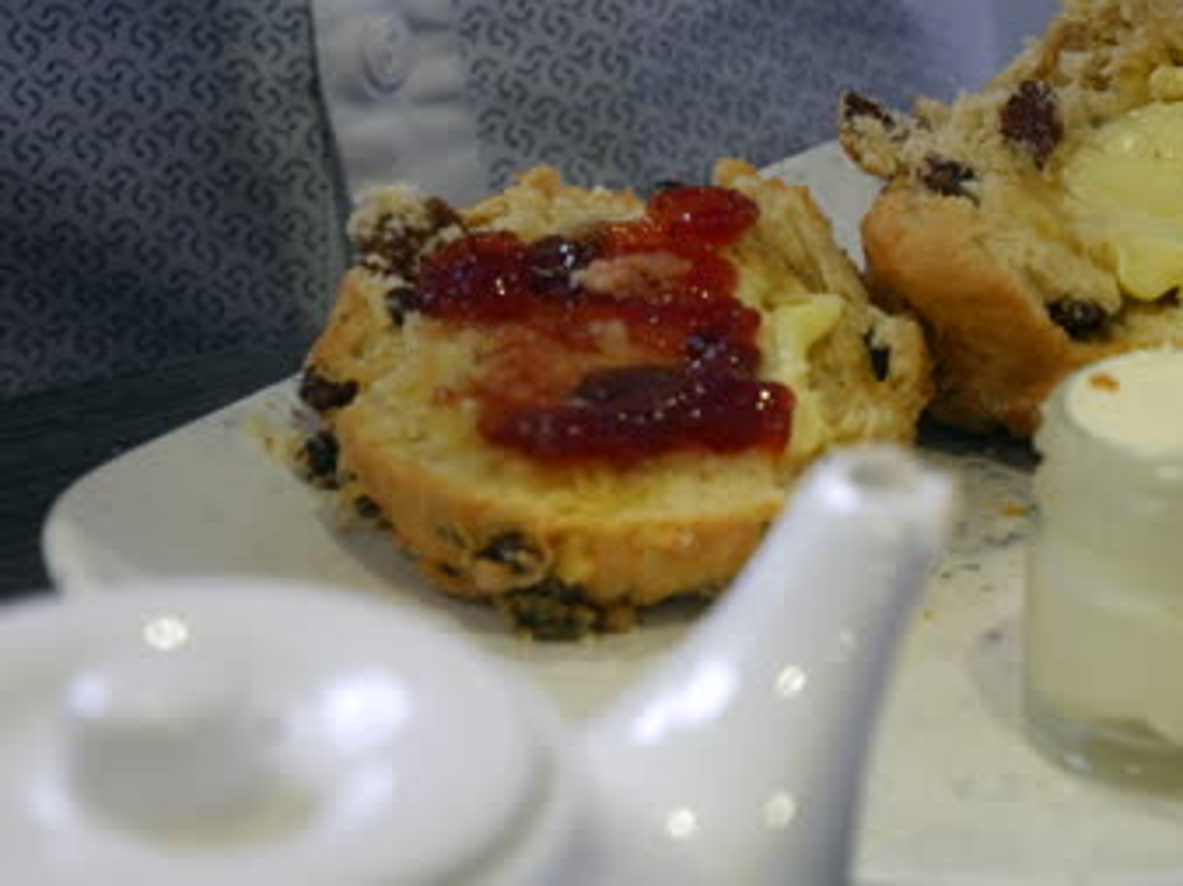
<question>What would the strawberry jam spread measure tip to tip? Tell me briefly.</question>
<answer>I'd guess 1.8 in.</answer>
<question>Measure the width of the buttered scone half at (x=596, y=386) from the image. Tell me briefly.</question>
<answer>Around 3.0 in across.</answer>
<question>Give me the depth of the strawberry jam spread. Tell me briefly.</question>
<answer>Around 15.3 in.</answer>
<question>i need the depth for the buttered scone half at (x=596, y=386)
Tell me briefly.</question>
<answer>Its depth is about 14.9 in.</answer>
